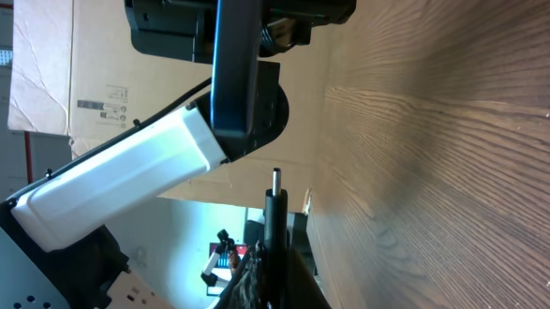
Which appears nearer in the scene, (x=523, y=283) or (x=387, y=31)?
(x=523, y=283)

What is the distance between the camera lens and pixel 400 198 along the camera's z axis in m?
0.342

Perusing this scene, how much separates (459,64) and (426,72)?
53mm

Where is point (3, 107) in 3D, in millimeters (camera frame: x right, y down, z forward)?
(-2287, -399, 2580)

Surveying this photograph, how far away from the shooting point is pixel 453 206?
0.816 feet

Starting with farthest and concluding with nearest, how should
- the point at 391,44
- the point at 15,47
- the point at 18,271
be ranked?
the point at 15,47 → the point at 391,44 → the point at 18,271

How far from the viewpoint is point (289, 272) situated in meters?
0.074

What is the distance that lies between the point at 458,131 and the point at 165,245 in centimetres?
368.9

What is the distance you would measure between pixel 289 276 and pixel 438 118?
0.866 feet

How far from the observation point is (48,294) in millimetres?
264

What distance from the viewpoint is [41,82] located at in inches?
29.91

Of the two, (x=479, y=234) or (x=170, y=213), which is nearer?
(x=479, y=234)

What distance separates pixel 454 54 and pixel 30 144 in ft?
11.026

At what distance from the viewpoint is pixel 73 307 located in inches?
10.62

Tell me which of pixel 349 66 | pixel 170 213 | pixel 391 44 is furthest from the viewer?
pixel 170 213

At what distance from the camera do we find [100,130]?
793mm

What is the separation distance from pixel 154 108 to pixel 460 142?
72.7cm

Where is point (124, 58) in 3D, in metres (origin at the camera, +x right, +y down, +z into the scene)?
(-0.379, -0.242, 0.764)

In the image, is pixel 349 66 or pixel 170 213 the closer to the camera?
pixel 349 66

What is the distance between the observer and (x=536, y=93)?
0.586 ft

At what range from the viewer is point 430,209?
0.922 feet

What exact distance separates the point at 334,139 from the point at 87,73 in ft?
2.081

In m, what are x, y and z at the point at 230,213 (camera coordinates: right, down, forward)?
(-0.502, 0.668, 3.437)
